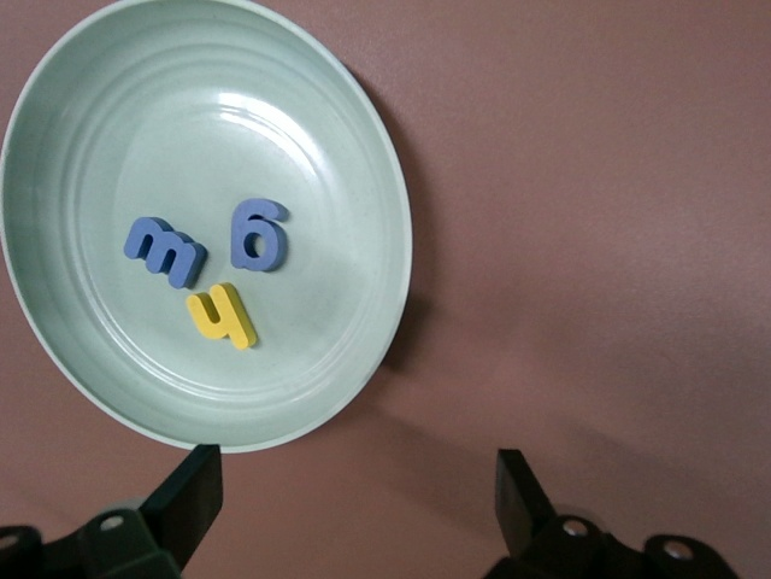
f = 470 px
How far is the green plate located at [175, 111] from where the fingertips are?
Answer:
18.1 cm
